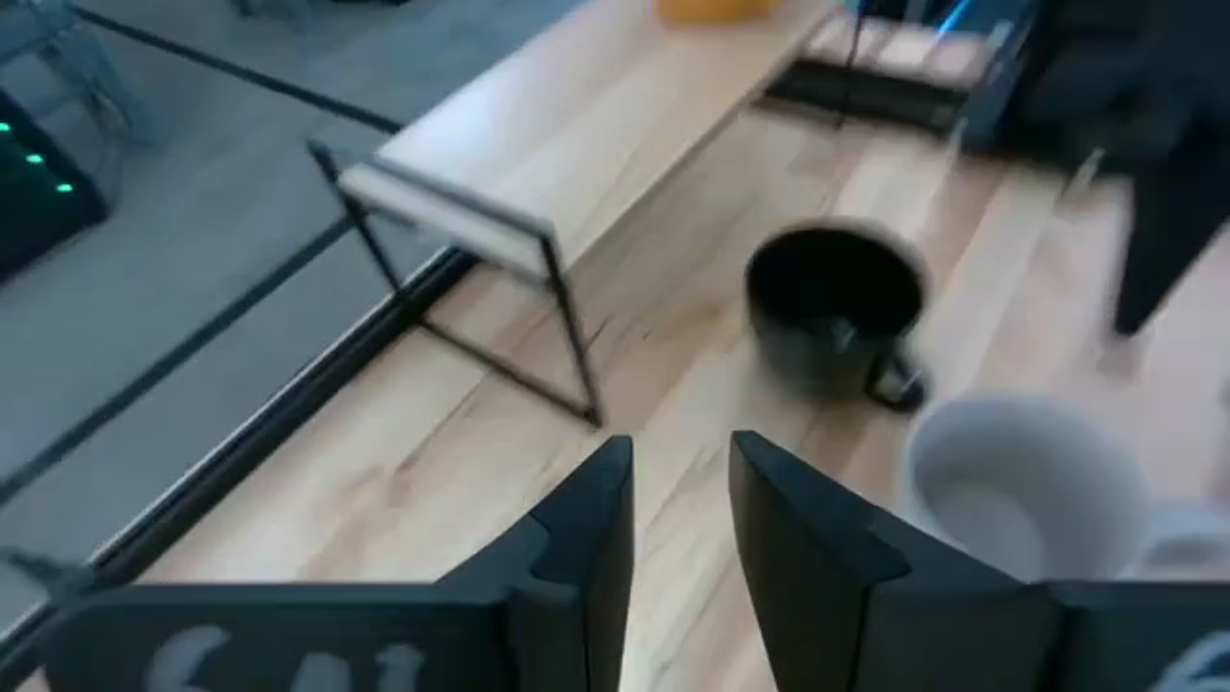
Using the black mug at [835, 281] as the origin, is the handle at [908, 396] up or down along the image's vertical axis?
down

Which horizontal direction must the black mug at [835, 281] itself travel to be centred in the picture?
left

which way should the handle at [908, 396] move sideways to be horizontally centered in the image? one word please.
left

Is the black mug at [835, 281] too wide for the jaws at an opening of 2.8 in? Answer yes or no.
yes

